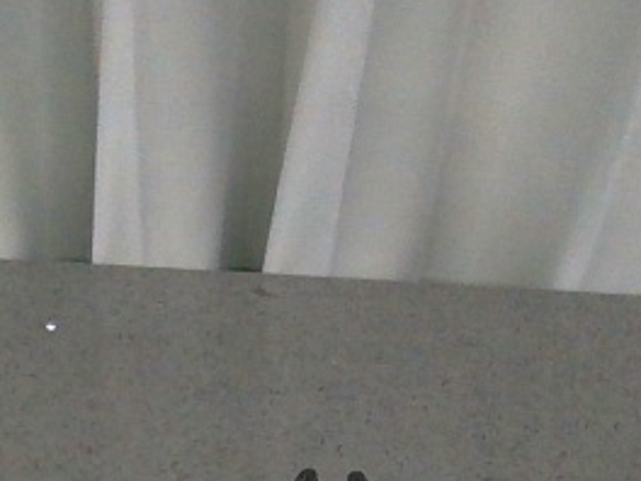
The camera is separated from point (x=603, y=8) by 59.7 centimetres.
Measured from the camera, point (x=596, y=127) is 63.7 centimetres away.
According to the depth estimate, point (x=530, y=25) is 60.3 centimetres from the camera.
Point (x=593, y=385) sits 59.1 centimetres from the camera.
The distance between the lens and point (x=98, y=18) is 60.5 centimetres.
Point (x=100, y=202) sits 64.2 centimetres from the camera.
